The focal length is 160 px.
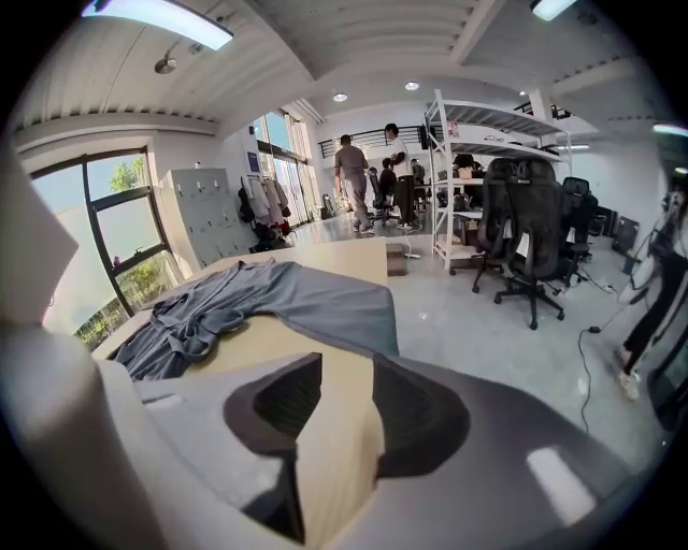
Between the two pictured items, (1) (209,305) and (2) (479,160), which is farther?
(2) (479,160)

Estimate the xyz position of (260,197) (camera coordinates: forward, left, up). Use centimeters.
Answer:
(269.3, 162.4, 148.5)

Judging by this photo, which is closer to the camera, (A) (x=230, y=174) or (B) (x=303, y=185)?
(A) (x=230, y=174)

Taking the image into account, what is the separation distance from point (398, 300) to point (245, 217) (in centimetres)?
291.5

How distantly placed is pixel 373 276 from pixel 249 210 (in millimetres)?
3167

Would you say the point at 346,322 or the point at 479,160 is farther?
the point at 479,160

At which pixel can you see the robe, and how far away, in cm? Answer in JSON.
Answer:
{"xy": [254, 295], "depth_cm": 33.3}

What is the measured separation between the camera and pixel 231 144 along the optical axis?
2237 mm

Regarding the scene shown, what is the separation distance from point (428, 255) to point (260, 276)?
91.45 inches

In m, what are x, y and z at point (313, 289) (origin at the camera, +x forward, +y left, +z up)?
(0.326, 0.067, -0.029)

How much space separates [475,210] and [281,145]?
18.534ft

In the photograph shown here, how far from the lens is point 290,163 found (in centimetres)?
471.4

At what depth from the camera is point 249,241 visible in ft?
9.40

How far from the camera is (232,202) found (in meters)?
2.06

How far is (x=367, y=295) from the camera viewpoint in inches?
10.96

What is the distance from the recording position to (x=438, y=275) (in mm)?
1705

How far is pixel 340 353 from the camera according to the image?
18.8 centimetres

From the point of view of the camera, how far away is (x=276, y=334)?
23.3 centimetres
